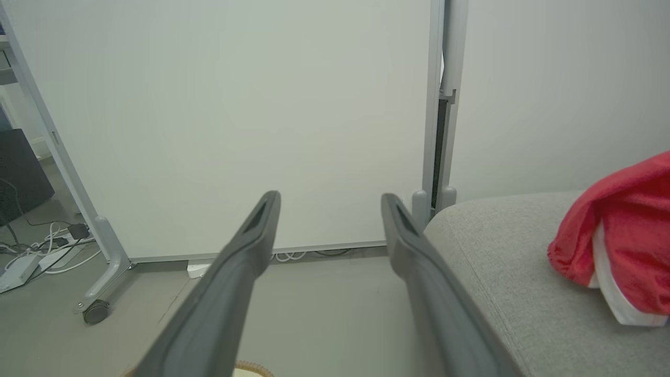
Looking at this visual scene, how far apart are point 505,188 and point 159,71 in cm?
92.6

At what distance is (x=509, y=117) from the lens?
621 mm

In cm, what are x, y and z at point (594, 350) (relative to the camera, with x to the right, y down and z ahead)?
(21.2, 13.3, 19.3)

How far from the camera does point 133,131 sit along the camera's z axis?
0.634 m

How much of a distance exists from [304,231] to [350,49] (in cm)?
49.3

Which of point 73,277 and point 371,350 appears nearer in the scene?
point 371,350

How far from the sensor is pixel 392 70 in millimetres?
576

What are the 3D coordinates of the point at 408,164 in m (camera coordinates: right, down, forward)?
(0.196, -0.059, 0.672)

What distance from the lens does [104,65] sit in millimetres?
569

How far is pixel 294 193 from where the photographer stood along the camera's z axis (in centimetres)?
70.8

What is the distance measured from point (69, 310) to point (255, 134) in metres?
0.788

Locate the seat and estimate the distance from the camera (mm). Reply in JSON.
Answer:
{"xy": [513, 272], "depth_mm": 282}

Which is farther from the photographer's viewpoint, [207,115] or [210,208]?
[210,208]

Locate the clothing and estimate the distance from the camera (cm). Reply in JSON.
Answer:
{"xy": [617, 241], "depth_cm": 19.7}

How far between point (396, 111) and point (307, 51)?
0.245m

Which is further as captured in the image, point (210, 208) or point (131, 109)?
point (210, 208)

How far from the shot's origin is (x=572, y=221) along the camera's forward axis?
22.1cm

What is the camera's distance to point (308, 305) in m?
0.687

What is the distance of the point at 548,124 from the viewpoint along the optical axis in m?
0.625
